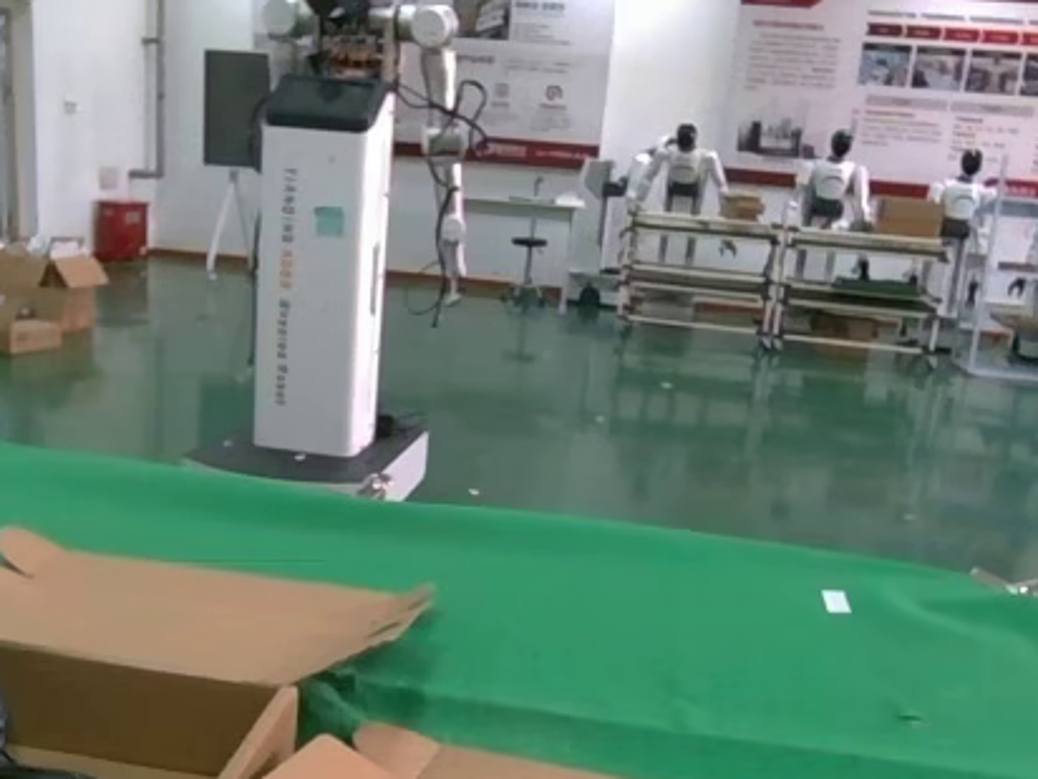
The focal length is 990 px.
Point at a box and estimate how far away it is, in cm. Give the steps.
Pixel: (905, 215)
Opposite edges: (881, 214), (941, 221)
Span in pixels = √((941 − 881)² + (221 − 214)²) = 60 px
Actual span ≈ 35.5 cm
Distance from the camera = focal length × actual span / span in pixels = 990 × 35.5 / 60 = 585.8 cm
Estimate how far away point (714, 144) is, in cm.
652.3
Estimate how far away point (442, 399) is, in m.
4.317
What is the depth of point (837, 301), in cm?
604.4
